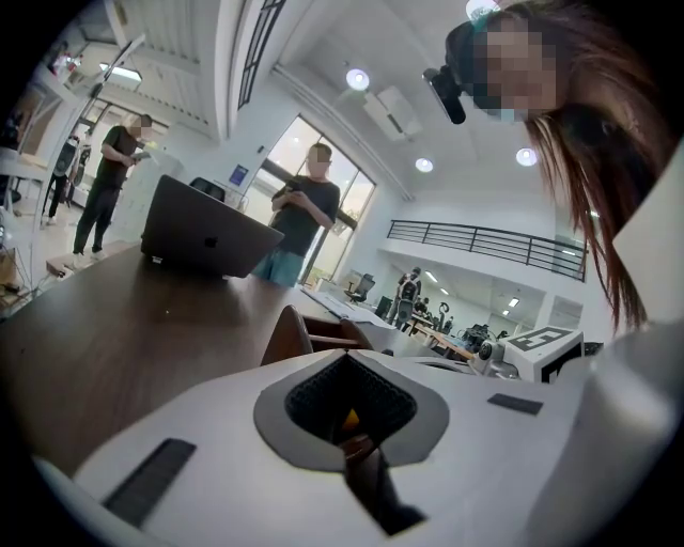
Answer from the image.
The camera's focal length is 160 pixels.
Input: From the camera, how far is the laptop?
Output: 0.28 m
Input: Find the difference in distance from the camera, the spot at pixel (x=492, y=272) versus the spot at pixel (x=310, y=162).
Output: 2.07 m
